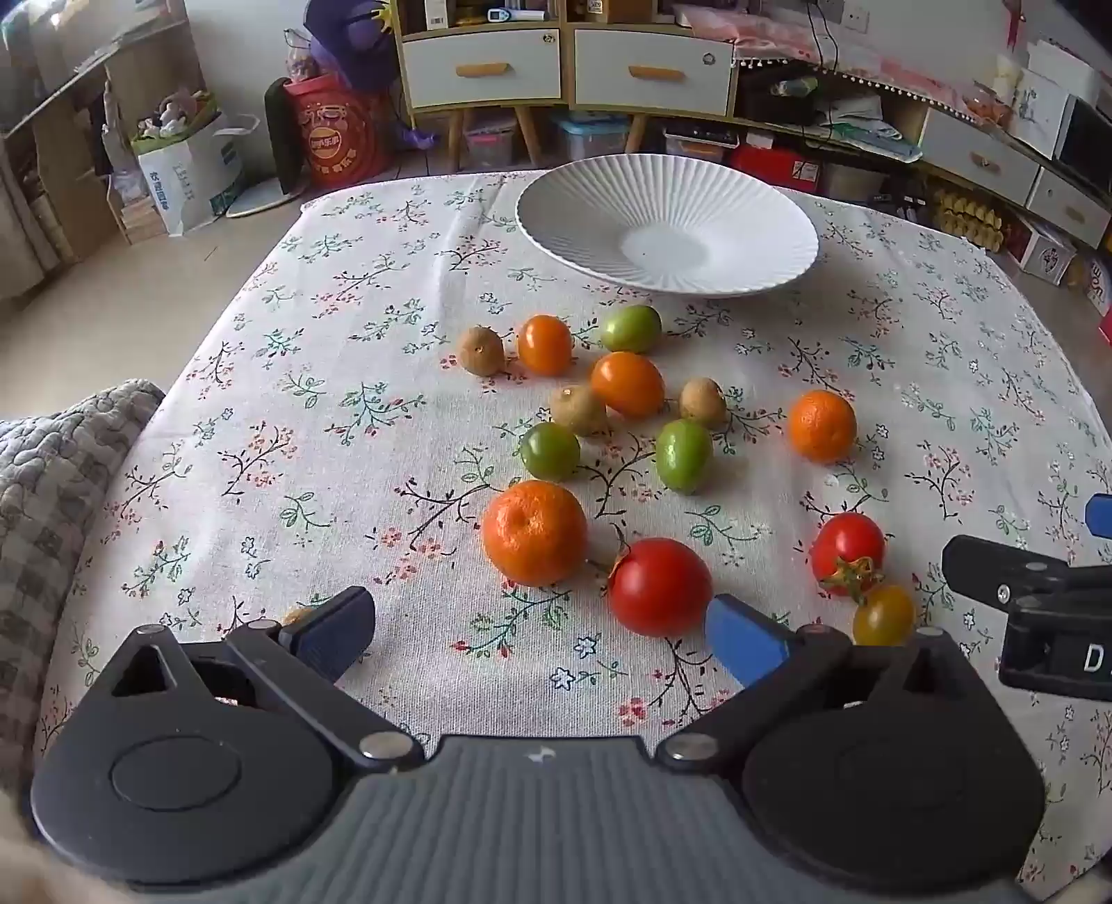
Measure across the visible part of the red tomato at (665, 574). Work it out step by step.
Actual span ~ 3.7 cm
Edge pixels: (641, 634), (678, 542)
Apparent span = sqrt((678 - 641)**2 + (634 - 542)**2) = 99 px
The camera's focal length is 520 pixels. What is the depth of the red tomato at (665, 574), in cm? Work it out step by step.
Distance from the camera = focal length * actual span / apparent span = 520 * 3.7 / 99 = 19.4 cm
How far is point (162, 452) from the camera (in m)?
0.26
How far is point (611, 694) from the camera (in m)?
0.18
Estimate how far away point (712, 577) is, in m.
0.21
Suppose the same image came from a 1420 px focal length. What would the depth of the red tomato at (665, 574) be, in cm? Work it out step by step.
Distance from the camera = focal length * actual span / apparent span = 1420 * 3.7 / 99 = 53.1 cm
